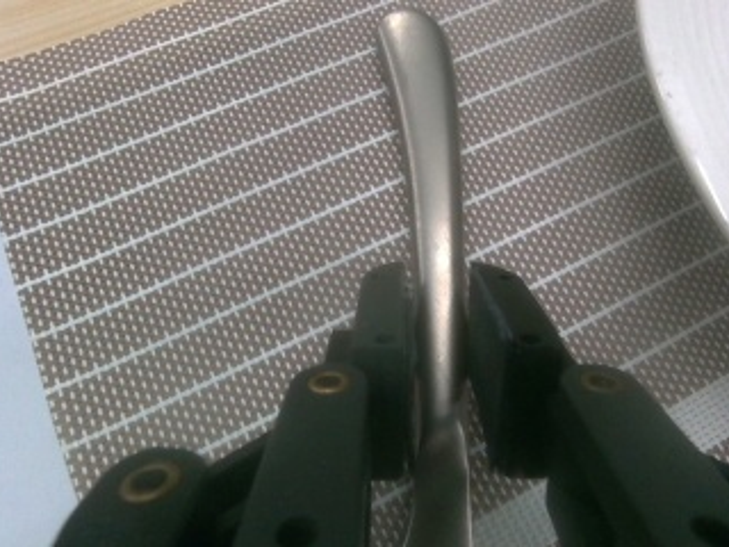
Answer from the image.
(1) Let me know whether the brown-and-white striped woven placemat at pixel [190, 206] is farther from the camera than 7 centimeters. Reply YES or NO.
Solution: YES
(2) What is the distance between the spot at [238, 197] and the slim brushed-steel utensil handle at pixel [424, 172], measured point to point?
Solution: approx. 4.6 centimeters
